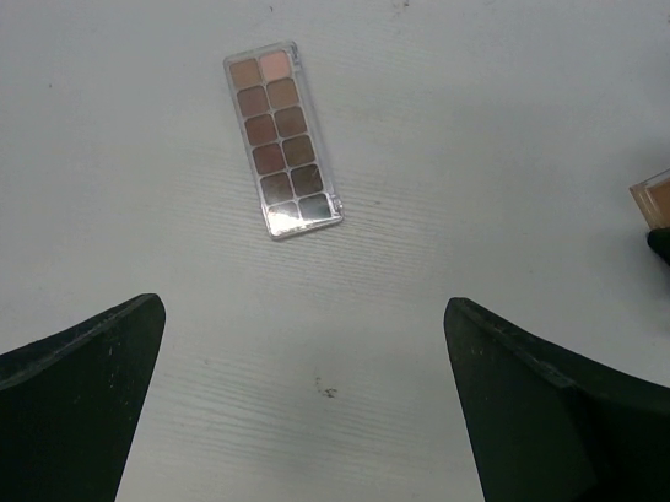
Q: Distance, please: fingertips to the long eyeshadow palette at <300, 203>. Use centimetres. Roughly is fine.
A: 18 cm.
